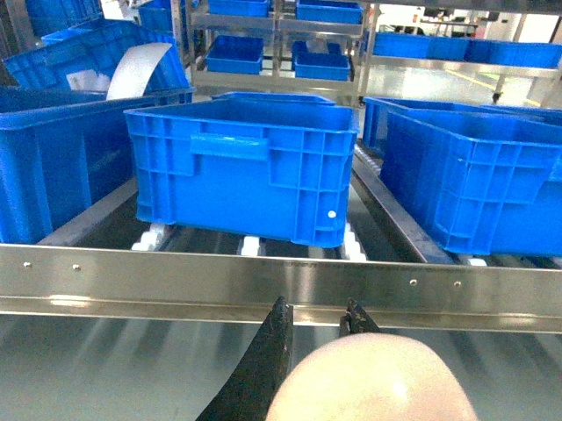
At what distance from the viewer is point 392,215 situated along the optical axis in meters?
0.562

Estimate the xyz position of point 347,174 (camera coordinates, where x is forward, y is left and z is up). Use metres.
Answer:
(0.463, -0.075, 0.061)

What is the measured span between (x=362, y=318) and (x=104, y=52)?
0.923 meters

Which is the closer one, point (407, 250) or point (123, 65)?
point (407, 250)

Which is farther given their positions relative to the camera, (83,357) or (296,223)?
(83,357)

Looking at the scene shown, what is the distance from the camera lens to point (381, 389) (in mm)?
63

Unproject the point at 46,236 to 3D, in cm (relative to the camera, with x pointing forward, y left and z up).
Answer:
(44.0, 30.5, -2.0)

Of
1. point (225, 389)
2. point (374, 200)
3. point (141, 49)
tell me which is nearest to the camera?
point (225, 389)

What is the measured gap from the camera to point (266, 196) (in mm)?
472

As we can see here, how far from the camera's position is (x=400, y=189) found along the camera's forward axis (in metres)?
0.692

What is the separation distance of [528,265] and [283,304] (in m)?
0.558

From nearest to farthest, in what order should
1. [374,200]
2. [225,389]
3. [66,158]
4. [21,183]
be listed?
1. [225,389]
2. [21,183]
3. [66,158]
4. [374,200]

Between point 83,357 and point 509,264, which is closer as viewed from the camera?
point 509,264

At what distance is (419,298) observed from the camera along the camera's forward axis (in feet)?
1.455

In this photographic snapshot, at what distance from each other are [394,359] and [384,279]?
37.5 cm

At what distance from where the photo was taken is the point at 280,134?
16.95 inches

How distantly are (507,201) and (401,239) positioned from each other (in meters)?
0.144

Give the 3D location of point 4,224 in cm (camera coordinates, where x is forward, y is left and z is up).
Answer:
(40.5, 33.0, -0.4)

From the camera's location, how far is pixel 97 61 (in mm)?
806

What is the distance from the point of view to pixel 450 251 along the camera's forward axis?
19.96 inches

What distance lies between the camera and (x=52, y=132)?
0.430 m

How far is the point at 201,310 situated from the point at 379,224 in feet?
1.051

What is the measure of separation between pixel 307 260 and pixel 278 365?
1.124 feet
